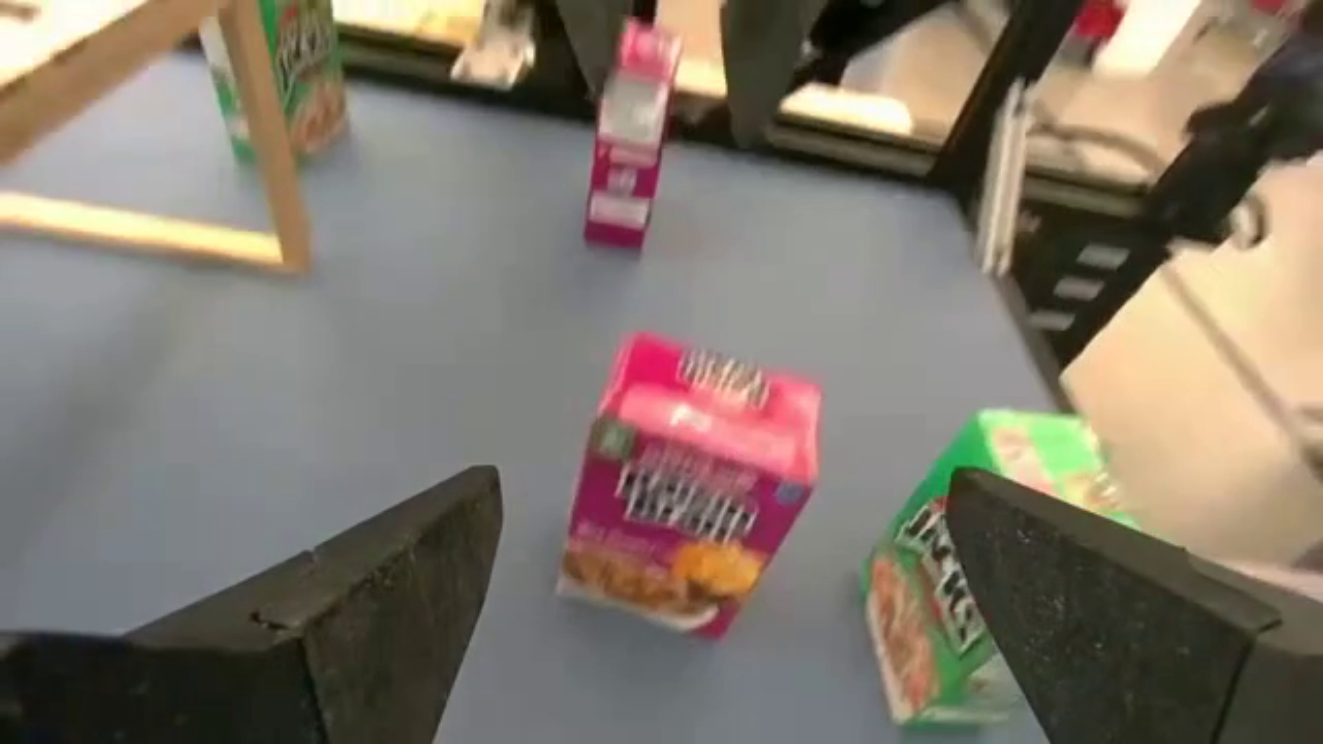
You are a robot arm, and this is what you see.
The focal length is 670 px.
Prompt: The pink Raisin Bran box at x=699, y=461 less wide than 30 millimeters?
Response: No

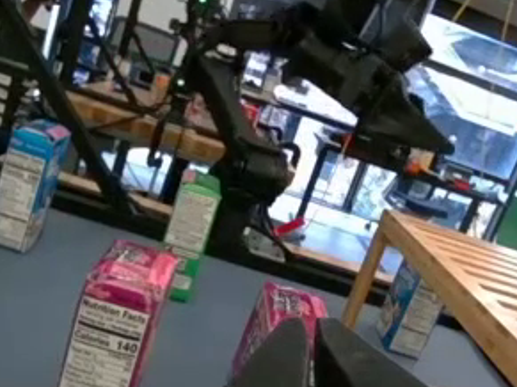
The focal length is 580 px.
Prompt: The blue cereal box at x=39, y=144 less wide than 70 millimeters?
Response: Yes

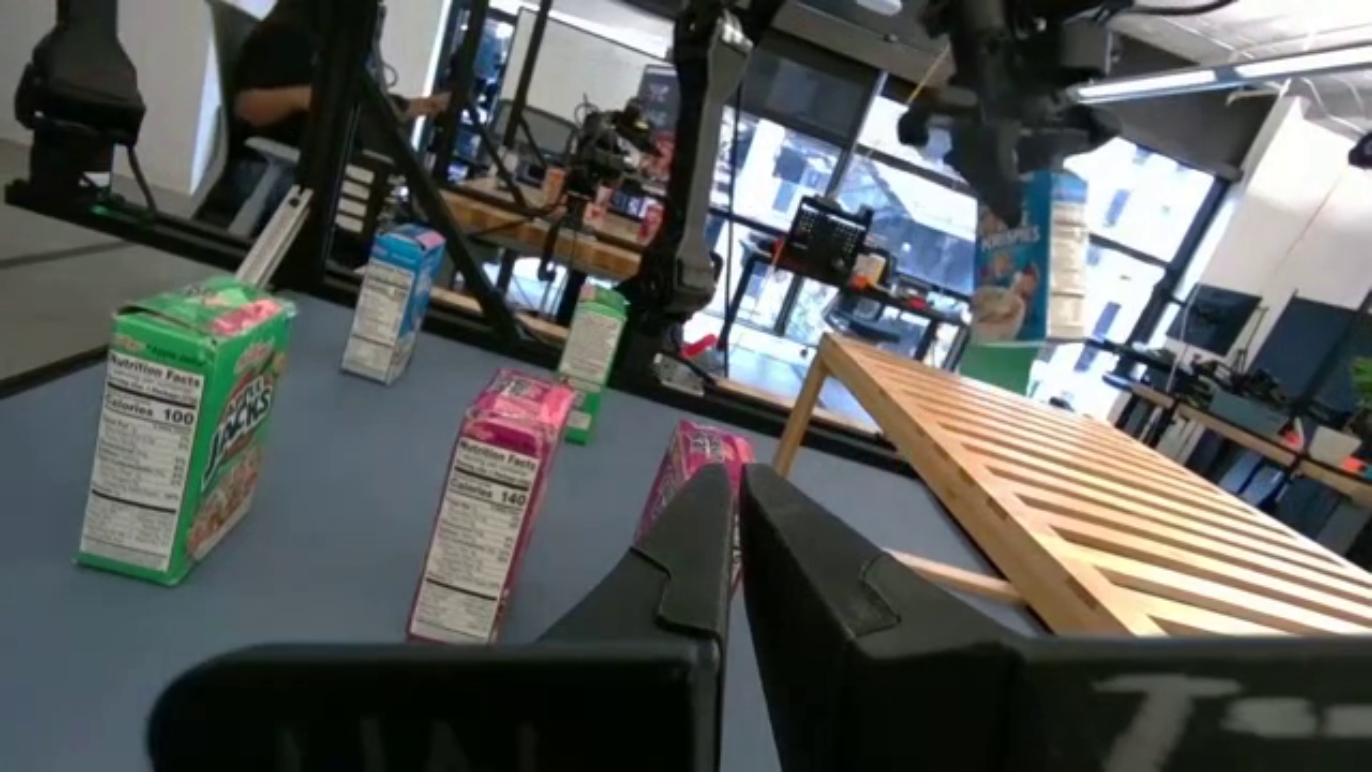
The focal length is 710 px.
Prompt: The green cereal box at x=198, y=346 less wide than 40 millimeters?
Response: No

